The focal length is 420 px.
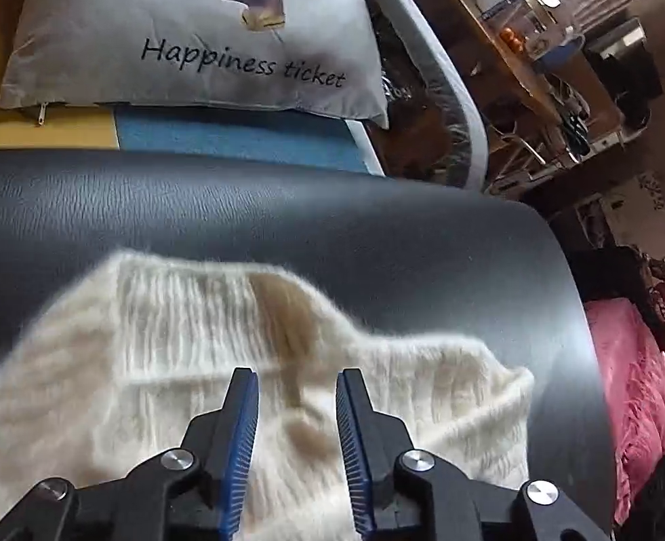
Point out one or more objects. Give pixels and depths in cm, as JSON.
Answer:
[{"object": "deer cushion", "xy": [196, 5], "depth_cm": 34.4}, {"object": "collar", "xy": [236, 310], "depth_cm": 15.6}, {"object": "cream knitted sweater", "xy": [143, 446], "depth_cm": 10.9}]

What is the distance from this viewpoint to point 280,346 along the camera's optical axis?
0.533 ft

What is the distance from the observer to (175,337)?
0.13m

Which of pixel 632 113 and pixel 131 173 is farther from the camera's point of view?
pixel 632 113

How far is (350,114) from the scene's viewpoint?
22.42 inches

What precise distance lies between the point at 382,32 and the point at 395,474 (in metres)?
0.66

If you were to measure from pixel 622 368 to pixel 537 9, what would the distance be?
108.3 cm

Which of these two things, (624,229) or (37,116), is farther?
(624,229)

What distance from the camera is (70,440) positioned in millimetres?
92

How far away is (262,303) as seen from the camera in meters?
0.16

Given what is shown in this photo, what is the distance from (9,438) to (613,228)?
9.256 ft

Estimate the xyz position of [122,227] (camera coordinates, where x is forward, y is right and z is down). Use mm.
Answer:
(144, -80, -16)

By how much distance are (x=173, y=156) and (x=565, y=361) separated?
18.28 inches

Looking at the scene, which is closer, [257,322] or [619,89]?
[257,322]

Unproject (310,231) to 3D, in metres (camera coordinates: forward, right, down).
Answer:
(0.218, -0.012, -0.021)

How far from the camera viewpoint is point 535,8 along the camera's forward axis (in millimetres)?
884

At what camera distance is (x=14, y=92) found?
0.27m

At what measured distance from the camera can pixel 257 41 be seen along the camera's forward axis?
0.41 meters
